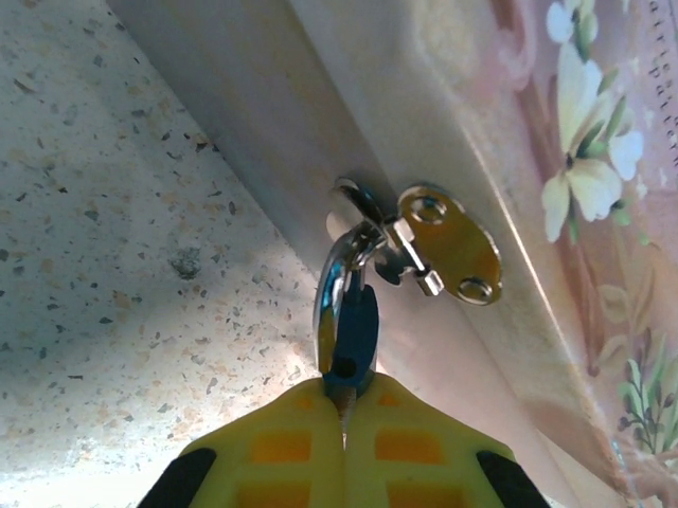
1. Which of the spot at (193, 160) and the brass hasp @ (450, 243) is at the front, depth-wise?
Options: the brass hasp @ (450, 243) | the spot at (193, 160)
the brass hasp @ (450, 243)
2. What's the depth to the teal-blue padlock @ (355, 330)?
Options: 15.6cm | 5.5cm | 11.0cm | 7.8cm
7.8cm
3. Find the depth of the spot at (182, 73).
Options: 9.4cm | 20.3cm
9.4cm
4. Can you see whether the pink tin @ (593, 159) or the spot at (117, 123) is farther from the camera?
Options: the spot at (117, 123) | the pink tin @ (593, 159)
the spot at (117, 123)
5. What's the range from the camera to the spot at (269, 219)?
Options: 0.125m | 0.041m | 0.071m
0.125m
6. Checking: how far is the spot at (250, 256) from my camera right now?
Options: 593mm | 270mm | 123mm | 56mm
123mm
